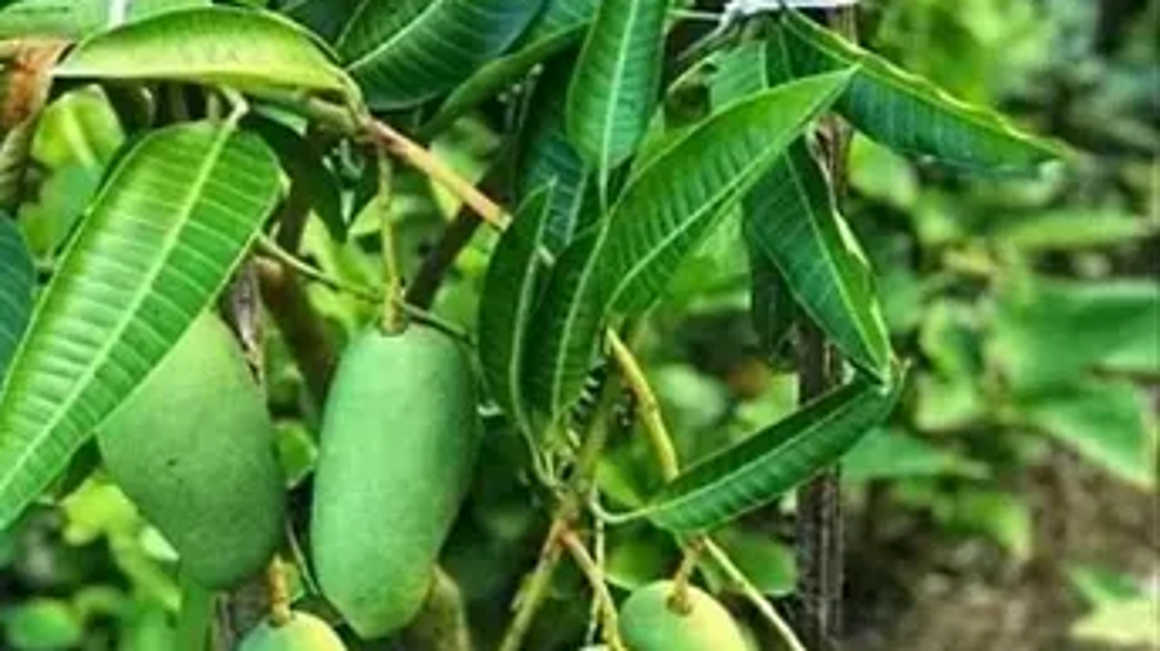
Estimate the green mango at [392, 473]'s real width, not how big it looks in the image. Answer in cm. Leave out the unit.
4.8
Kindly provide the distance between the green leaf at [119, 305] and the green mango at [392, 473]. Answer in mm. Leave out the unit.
113
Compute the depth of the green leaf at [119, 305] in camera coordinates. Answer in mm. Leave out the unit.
1380
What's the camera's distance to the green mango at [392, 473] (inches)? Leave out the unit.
56.5
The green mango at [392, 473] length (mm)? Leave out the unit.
102
